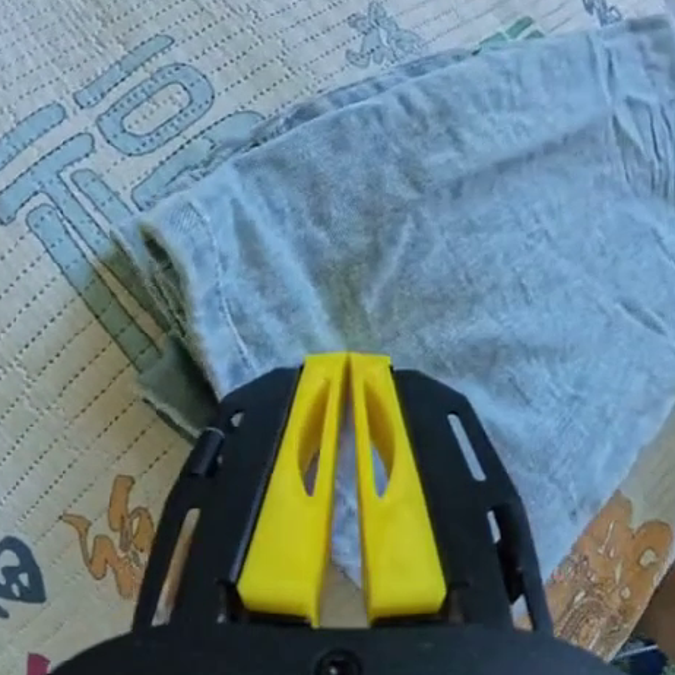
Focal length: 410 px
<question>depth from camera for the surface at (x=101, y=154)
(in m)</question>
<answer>0.155 m</answer>
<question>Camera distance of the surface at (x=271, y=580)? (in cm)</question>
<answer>6.2 cm</answer>
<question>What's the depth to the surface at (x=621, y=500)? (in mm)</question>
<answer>267 mm</answer>
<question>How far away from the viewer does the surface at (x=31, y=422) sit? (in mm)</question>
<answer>144 mm</answer>
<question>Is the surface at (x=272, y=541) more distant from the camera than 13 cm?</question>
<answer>no</answer>
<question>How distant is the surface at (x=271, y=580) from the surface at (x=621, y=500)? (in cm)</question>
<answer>33.0 cm</answer>
